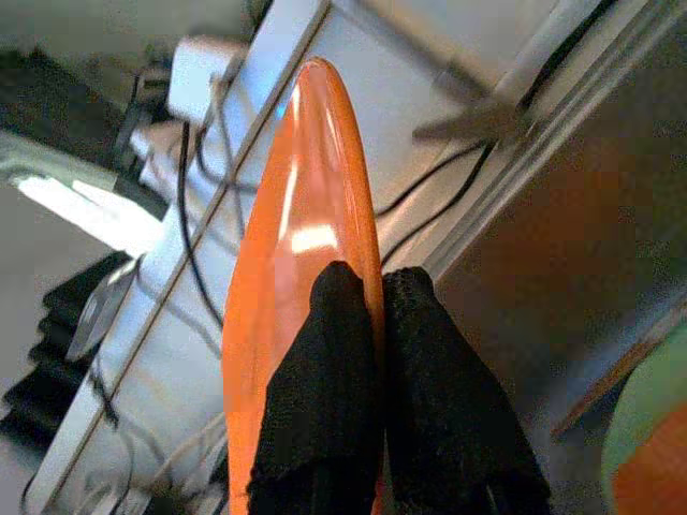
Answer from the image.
**What is the Euclidean distance between the surface at [403, 483] and the surface at [170, 348]?
1. 39.0 inches
2. 71.7 inches
3. 21.2 inches**
3.

**Need to know the nearer one: the surface at [281, 163] or the surface at [247, 293].
1. the surface at [281, 163]
2. the surface at [247, 293]**
1.

**The surface at [507, 436] vs the surface at [568, 38]: is the first one farther from the camera?
1. No
2. Yes**
1.

**What's the camera's distance to the surface at [170, 348]?
1. 10.9 inches
2. 21.4 inches**
2.

